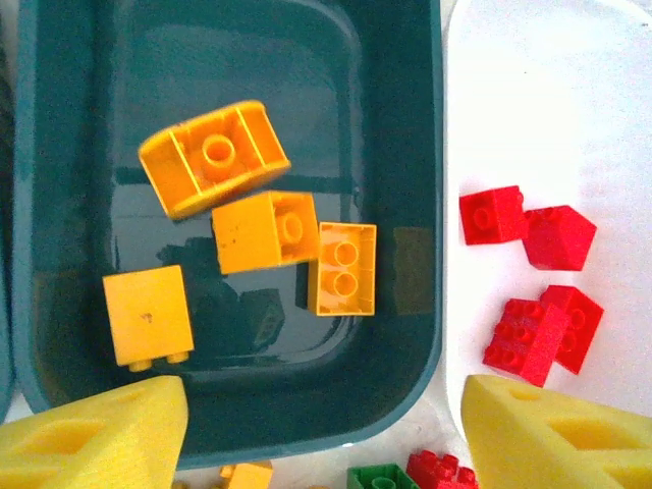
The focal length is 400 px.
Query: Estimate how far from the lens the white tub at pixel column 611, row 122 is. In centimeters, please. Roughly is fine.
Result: 26 centimeters
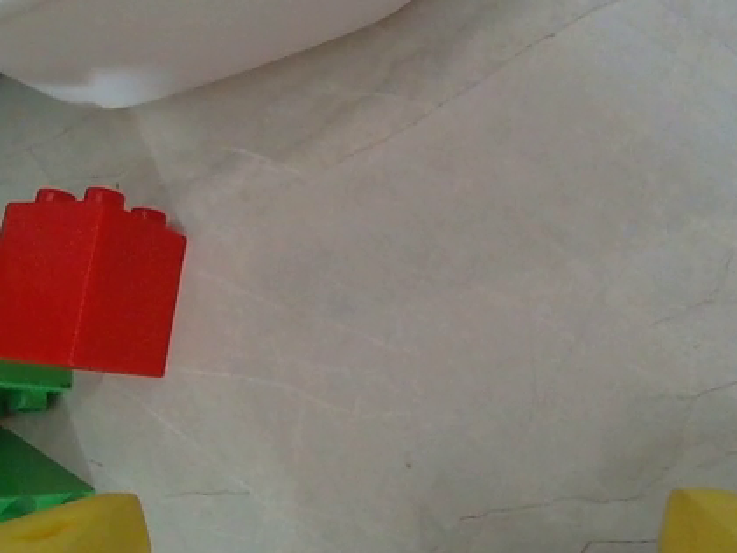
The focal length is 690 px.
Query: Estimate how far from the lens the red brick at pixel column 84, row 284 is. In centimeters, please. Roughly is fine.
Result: 16 centimeters
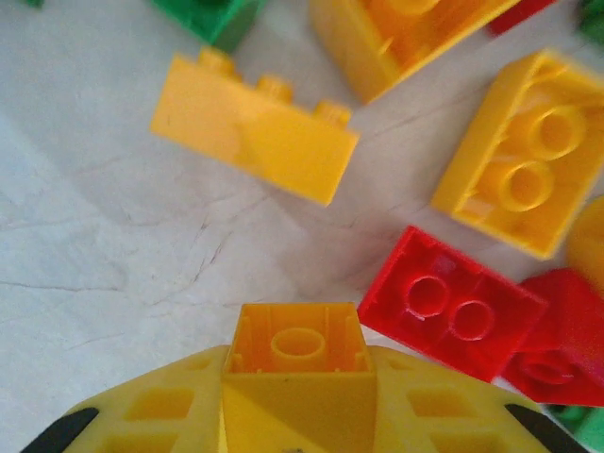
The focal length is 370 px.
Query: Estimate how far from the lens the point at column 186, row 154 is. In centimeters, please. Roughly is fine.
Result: 12 centimeters
